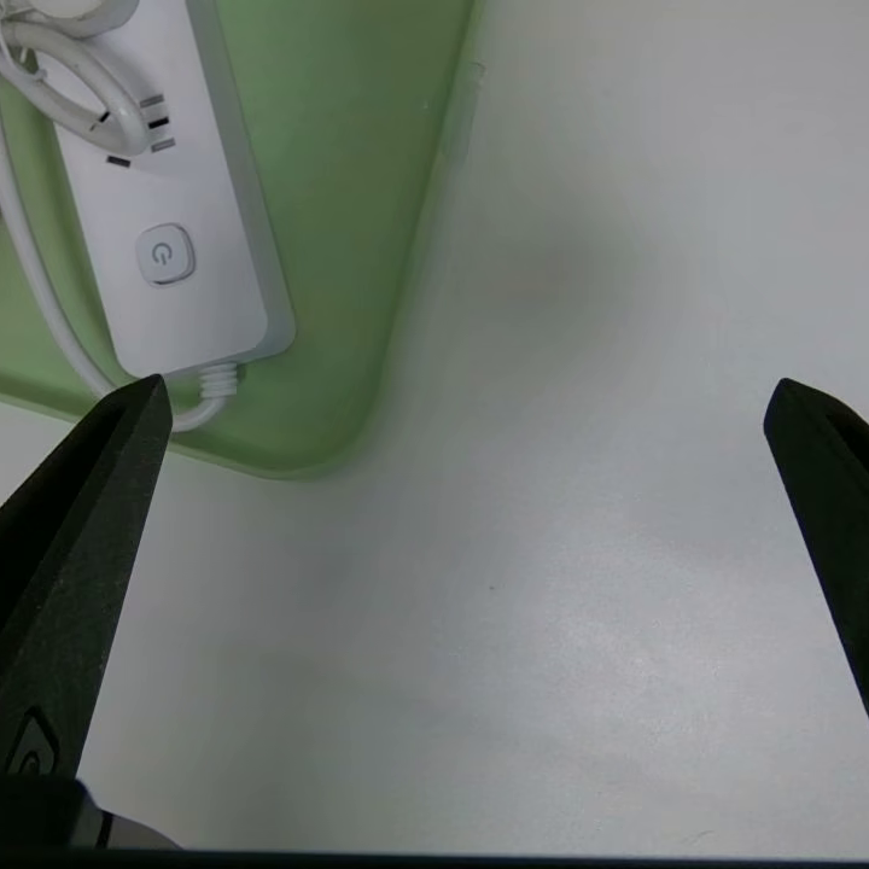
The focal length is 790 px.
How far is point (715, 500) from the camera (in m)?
0.241
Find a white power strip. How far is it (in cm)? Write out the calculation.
Pixel: (168, 203)
Endpoints: (78, 209), (253, 166)
Size in the image = sqrt((253 - 78)^2 + (209 - 166)^2) = 180 px
Actual size: about 5.3 cm
Depth = focal length * actual size / size in the image = 790 * 5.3 / 180 = 23.3 cm
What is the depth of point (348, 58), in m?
0.243
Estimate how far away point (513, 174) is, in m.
0.241
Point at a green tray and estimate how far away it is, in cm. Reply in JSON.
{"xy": [345, 62], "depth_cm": 24.3}
